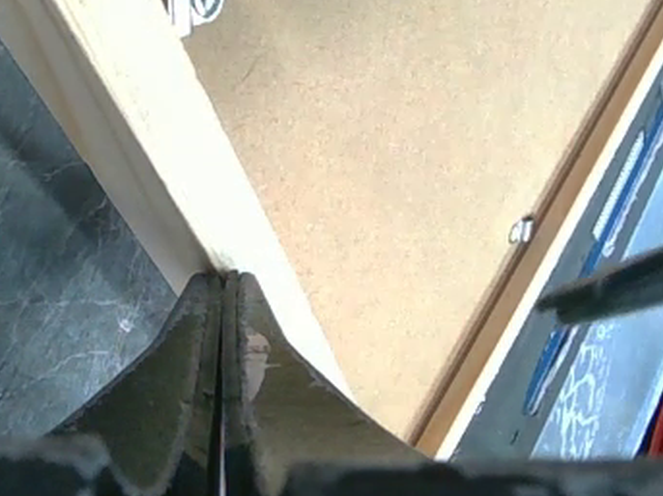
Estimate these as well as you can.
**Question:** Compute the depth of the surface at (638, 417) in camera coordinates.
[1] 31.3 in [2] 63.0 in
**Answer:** [1]

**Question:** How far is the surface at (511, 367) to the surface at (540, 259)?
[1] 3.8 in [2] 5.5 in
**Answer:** [1]

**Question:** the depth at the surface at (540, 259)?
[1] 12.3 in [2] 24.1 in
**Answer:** [1]

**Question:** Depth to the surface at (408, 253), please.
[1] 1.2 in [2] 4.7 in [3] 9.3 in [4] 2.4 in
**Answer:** [3]

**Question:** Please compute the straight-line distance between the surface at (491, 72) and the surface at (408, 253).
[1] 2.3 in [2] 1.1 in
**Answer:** [1]

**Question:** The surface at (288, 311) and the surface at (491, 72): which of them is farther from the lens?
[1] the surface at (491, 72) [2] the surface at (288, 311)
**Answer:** [1]

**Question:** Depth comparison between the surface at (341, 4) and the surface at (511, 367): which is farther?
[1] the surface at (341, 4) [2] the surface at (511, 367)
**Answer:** [2]

